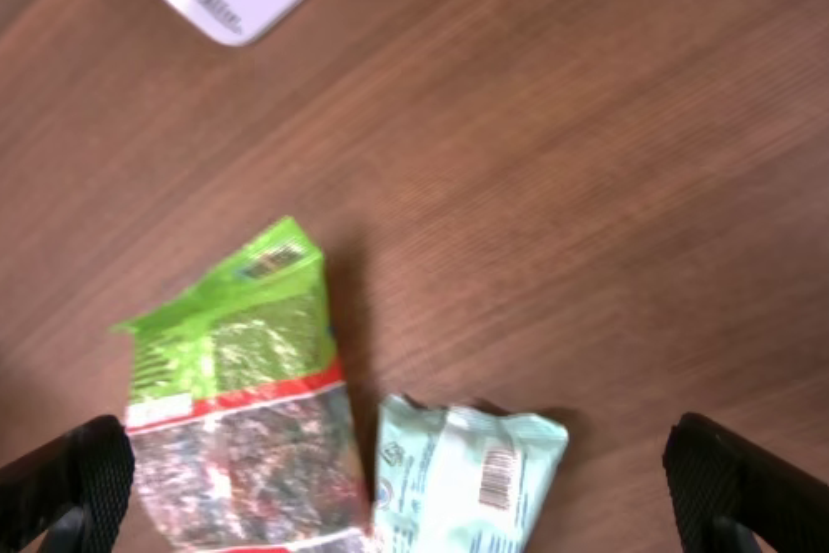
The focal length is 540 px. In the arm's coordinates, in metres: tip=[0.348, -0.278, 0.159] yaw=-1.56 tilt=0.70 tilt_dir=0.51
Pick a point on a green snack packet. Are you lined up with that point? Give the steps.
Green snack packet: at (465, 462)
Where the gripper would land if it went straight down: (537, 377)
Gap right in the picture ≈ -0.028 m
Gap up in the picture ≈ -0.036 m
Picture right, in the arm's axes = (cos(yaw), sin(yaw)) = (cos(-1.56), sin(-1.56)) = (0.011, -1.000)
Picture up, in the arm's axes = (-sin(yaw), cos(yaw)) = (1.000, 0.011)
Move = gap right × picture right + gap up × picture up = -0.028 × (0.011, -1.000) + (-0.036) × (1.000, 0.011) = (-0.036, 0.028) m
Goal = tip + move = (0.348, -0.278) + (-0.036, 0.028) = (0.312, -0.250) m
Distance to move = √((-0.036)² + 0.028²) = 0.046 m
Lined up (within 0.02 m)? 0.046 ≥ 0.02, so no
